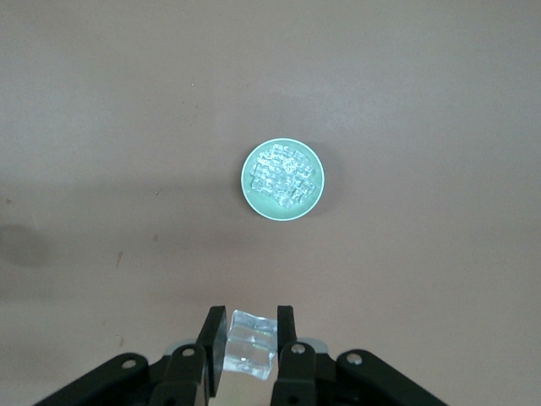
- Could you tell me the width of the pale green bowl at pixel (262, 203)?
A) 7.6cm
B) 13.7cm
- B) 13.7cm
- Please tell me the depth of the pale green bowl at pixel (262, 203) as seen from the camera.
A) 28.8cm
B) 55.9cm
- B) 55.9cm
